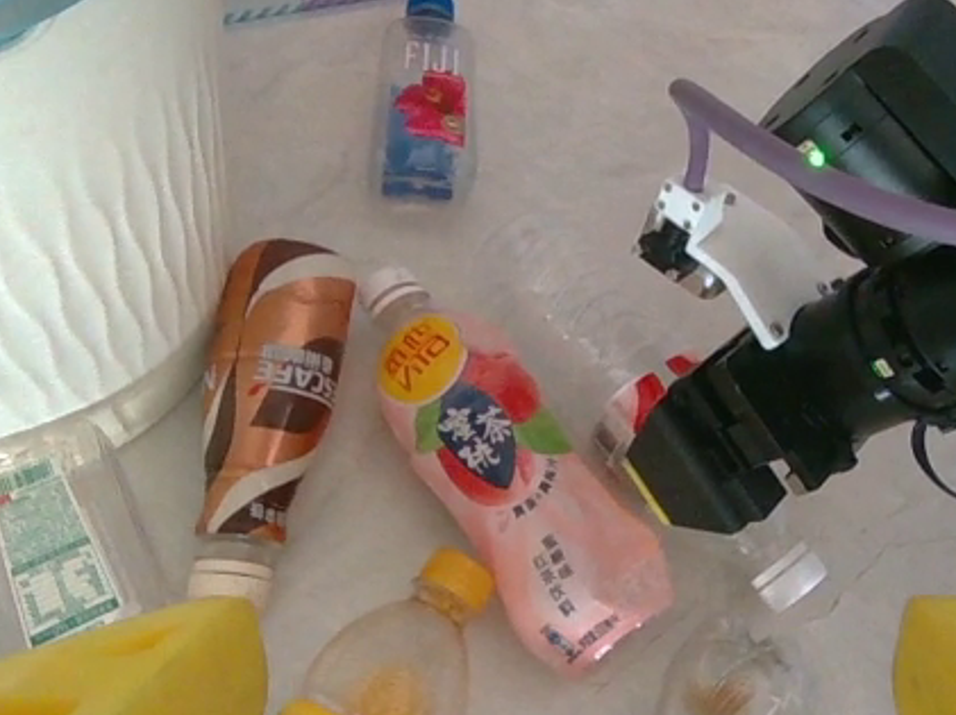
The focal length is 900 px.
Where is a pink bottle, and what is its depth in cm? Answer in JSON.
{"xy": [518, 484], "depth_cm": 37.9}
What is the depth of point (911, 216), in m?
0.234
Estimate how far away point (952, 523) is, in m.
0.478
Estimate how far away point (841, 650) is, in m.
0.427
